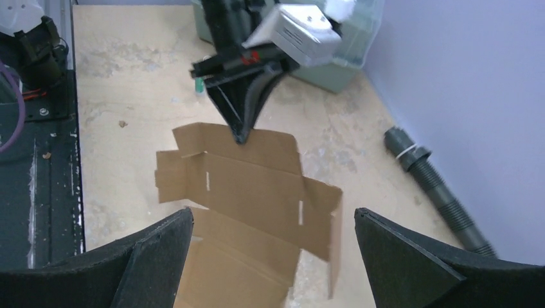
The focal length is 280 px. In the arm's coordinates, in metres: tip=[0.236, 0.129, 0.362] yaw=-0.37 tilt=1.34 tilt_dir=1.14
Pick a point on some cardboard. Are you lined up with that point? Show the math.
Cardboard: at (271, 216)
Spot straight below the gripper: (230, 273)
Error right in the image: about 0.039 m
Error up in the image: about 0.058 m
Image right, in the arm's axes = (cos(yaw), sin(yaw)) = (cos(-0.37), sin(-0.37)) = (0.932, -0.362)
Image up, in the arm's axes = (-sin(yaw), cos(yaw)) = (0.362, 0.932)
Move = error right * image right + error up * image up = 0.039 * (0.932, -0.362) + 0.058 * (0.362, 0.932) = (0.057, 0.040) m
Goal = tip + move = (0.236, 0.129) + (0.057, 0.040) = (0.293, 0.169) m
Length of the move = sqrt(0.057^2 + 0.040^2) = 0.070 m
Lined up (within 0.02 m)? 0.070 >= 0.02, so no
